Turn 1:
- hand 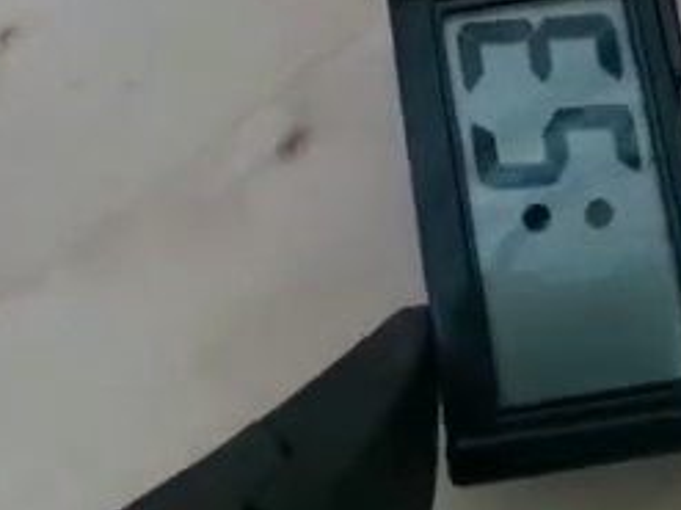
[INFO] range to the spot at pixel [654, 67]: 0.097 meters
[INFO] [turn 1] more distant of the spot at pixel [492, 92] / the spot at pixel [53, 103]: the spot at pixel [53, 103]
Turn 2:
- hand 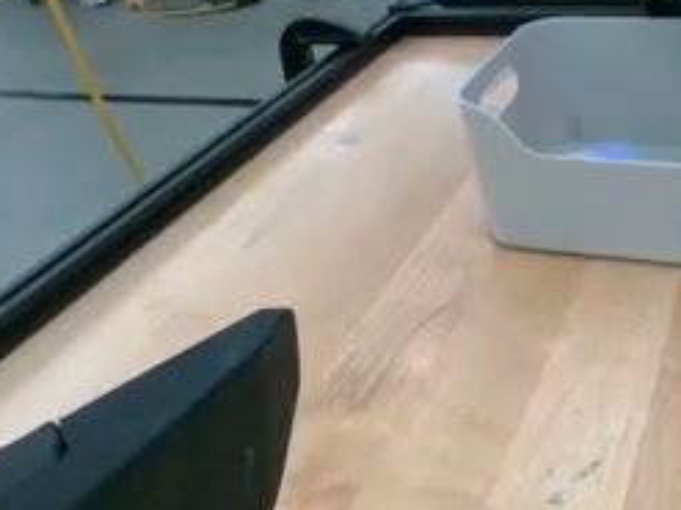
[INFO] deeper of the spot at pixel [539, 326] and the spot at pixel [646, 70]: the spot at pixel [646, 70]
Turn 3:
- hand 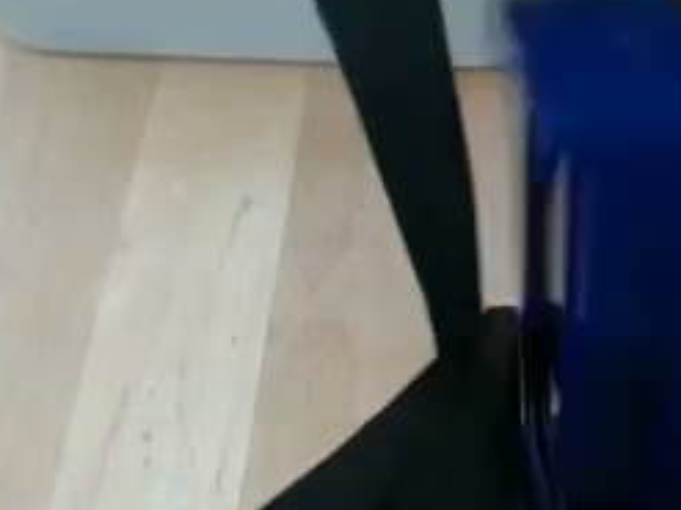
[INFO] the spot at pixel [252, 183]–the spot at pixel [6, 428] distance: 0.088 meters
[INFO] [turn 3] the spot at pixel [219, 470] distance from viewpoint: 0.234 meters
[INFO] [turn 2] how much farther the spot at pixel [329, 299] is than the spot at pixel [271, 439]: 0.343 meters
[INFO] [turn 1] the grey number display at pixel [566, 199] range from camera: 0.098 meters
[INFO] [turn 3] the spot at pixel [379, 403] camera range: 0.233 meters
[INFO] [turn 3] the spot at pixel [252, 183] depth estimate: 0.264 meters
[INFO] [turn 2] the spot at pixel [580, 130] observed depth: 0.529 meters
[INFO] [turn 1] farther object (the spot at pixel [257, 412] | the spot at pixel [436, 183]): the spot at pixel [257, 412]
